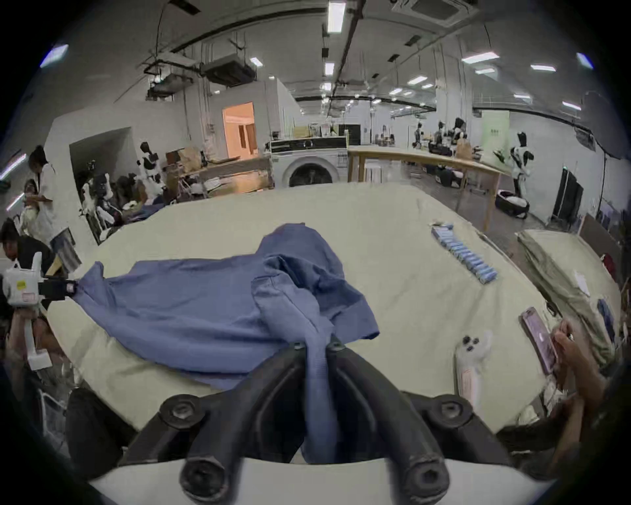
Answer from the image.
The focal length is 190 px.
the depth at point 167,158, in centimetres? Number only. 360.2
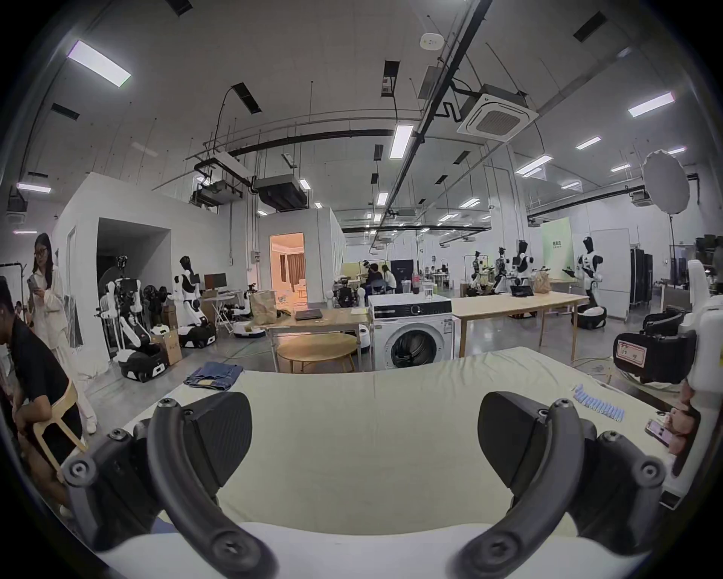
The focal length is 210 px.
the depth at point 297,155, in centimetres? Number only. 609.1
